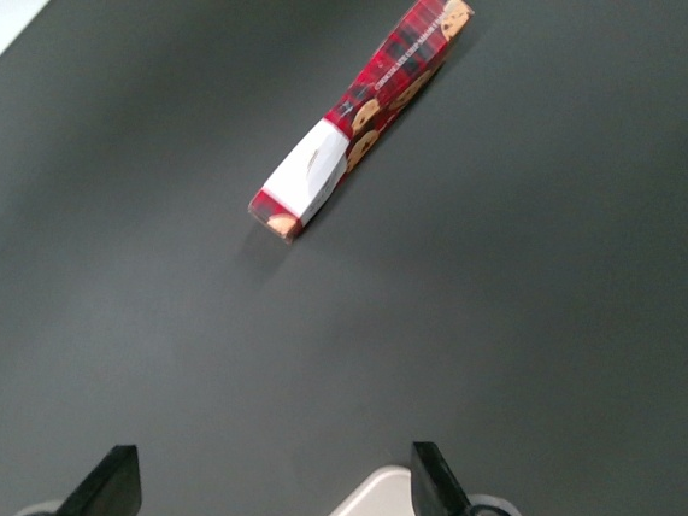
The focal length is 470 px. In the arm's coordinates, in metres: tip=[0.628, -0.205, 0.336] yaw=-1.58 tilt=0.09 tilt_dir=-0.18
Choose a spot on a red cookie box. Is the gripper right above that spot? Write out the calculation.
Red cookie box: pixel (357, 119)
Where the gripper would land: (288, 321)
Error right in the picture ≈ 0.061 m
Error up in the picture ≈ 0.180 m
Picture right, in the arm's axes = (cos(yaw), sin(yaw)) = (cos(-1.58), sin(-1.58)) = (-0.009, -1.000)
Picture up, in the arm's axes = (-sin(yaw), cos(yaw)) = (1.000, -0.009)
Move = error right × picture right + error up × picture up = 0.061 × (-0.009, -1.000) + 0.180 × (1.000, -0.009) = (0.179, -0.063) m
Target = tip + move = (0.628, -0.205) + (0.179, -0.063) = (0.807, -0.268) m
Distance to move = √(0.179² + (-0.063)²) = 0.190 m
Lined up (within 0.02 m)? 0.190 ≥ 0.02, so no
